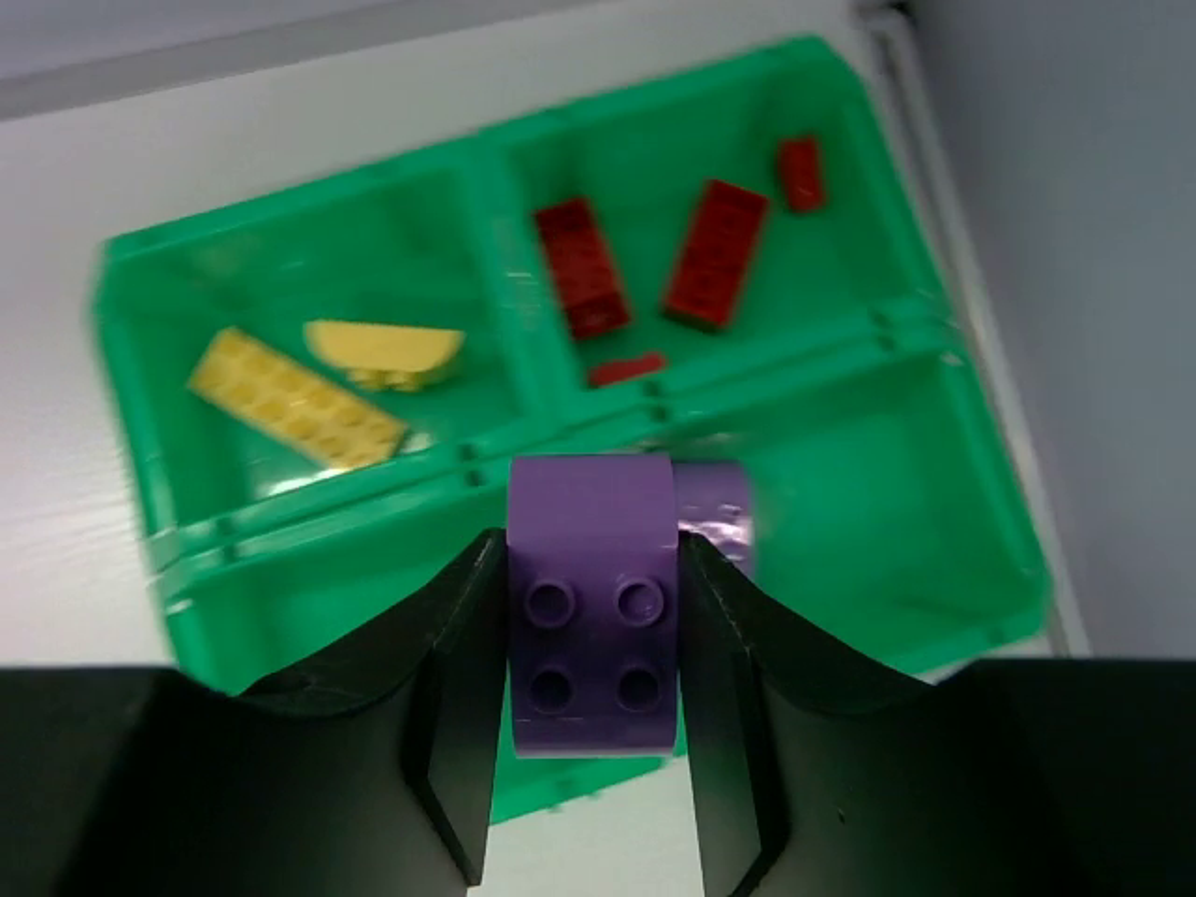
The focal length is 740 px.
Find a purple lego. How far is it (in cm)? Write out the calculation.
Pixel: (593, 563)
Opposite edges: (592, 456), (592, 755)
Size in the image = 755 - 456 = 299 px
Actual size ≈ 5.4 cm
Depth = focal length * actual size / size in the image = 740 * 5.4 / 299 = 13.4 cm
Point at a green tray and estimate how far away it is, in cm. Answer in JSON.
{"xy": [131, 357], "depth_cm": 29.7}
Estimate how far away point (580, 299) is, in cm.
32.6
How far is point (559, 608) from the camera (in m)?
0.129
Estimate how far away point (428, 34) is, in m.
0.365
